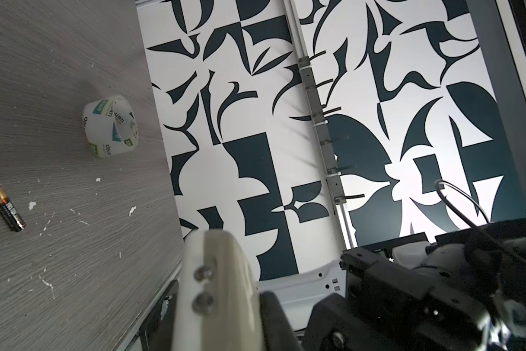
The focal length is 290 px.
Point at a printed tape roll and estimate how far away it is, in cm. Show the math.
Location: (110, 125)
Edges: (101, 99), (119, 153)
Apparent size = sqrt((119 - 101)^2 + (153 - 99)^2) = 57 px
Physical size ≈ 8.2 cm
Distance = focal length * physical size / apparent size = 290 * 8.2 / 57 = 41.7 cm
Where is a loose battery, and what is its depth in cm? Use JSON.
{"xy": [7, 208], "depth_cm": 26.1}
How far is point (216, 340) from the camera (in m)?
0.06
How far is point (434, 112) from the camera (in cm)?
81.4
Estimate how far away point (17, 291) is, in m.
0.26
